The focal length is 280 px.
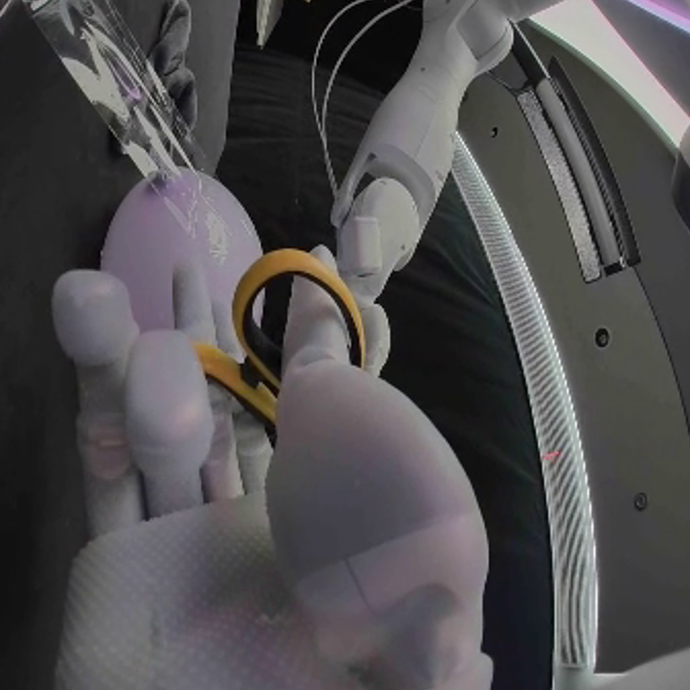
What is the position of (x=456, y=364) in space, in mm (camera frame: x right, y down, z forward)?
(507, 67, 1213)

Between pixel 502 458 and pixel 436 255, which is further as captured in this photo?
pixel 436 255

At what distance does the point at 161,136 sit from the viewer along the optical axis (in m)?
0.139

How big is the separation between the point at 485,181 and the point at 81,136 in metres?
2.206

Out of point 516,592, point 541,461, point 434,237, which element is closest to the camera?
point 516,592

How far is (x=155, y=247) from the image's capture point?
0.156m

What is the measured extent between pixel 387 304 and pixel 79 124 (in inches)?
42.93

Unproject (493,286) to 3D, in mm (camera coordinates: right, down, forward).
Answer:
(951, -297, 1642)

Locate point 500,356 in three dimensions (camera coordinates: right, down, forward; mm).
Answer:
(840, 42, 1394)

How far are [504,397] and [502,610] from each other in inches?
31.04

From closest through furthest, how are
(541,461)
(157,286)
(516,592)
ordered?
1. (157,286)
2. (516,592)
3. (541,461)

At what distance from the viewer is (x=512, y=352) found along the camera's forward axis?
1464 millimetres

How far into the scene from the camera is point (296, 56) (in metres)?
2.045

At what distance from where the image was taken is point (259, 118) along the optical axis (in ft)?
4.456

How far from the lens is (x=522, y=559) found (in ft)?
3.246

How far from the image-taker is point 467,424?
1111 mm

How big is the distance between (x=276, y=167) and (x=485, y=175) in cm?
150.9

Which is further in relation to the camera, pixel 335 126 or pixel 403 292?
pixel 335 126

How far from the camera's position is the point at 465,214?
1868 mm

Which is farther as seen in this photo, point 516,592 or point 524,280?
point 524,280

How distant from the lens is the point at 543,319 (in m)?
1.352

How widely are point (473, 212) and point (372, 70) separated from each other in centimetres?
152.7

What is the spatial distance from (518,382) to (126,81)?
1700 millimetres
